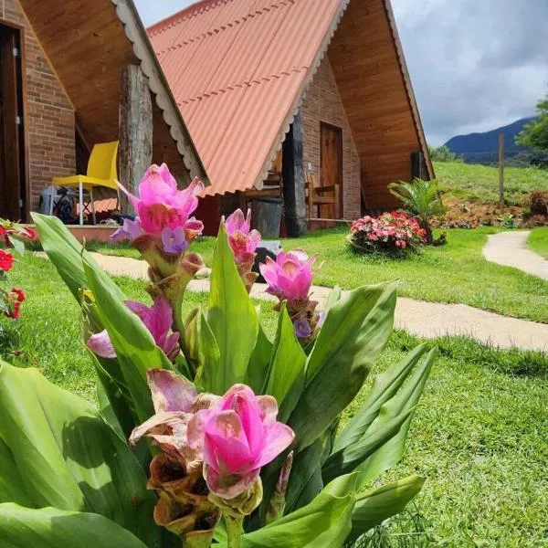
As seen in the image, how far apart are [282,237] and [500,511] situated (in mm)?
9858

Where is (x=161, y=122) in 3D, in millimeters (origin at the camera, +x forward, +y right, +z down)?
(8320, -1686, -2259)

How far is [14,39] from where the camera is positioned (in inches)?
359

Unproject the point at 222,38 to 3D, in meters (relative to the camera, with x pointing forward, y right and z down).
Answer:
(13.14, -1.22, -5.55)

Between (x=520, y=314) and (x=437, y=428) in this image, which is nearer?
(x=437, y=428)

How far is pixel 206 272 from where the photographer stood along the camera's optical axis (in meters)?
6.25

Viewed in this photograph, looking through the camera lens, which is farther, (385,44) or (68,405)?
(385,44)

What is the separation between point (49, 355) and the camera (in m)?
2.86

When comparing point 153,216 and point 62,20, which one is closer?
point 153,216

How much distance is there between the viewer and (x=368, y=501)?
0.89 m

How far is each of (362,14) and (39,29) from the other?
6.63m

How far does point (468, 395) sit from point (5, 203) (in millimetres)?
8839

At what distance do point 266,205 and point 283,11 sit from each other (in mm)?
4970

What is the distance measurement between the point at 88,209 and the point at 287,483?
11.0 metres

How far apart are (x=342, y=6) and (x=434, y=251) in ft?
16.9

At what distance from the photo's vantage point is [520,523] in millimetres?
1732

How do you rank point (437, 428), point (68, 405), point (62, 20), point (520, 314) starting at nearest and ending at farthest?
1. point (68, 405)
2. point (437, 428)
3. point (520, 314)
4. point (62, 20)

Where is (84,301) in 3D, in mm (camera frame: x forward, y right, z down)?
(860, -293, 43)

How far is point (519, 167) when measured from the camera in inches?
1304

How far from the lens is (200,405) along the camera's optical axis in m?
0.61

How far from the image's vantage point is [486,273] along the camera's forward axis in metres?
8.09

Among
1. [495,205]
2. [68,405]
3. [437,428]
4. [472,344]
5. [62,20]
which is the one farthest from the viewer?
[495,205]

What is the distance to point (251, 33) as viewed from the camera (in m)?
12.4
